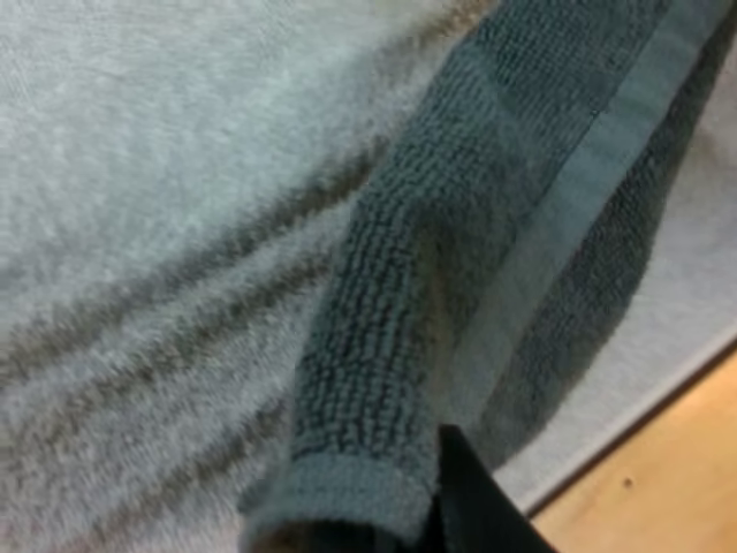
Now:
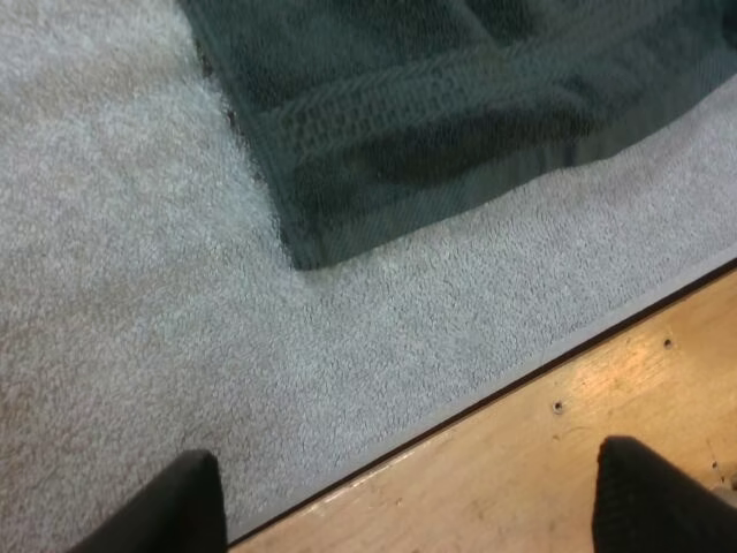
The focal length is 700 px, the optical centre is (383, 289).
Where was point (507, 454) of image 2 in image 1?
out of view
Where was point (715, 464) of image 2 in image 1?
out of view
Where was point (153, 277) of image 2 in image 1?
out of view
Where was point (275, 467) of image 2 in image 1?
out of view
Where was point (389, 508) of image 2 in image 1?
out of view
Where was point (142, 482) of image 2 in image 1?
out of view
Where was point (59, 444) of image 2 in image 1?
out of view
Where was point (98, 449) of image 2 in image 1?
out of view
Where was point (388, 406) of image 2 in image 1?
out of view
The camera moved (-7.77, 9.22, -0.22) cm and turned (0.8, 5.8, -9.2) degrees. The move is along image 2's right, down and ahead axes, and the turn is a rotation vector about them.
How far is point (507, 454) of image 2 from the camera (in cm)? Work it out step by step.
In image 1: out of view, so can't triangulate
Depth ≈ 31.5 cm
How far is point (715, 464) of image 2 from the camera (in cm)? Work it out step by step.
In image 1: out of view, so can't triangulate
Depth ≈ 35.2 cm
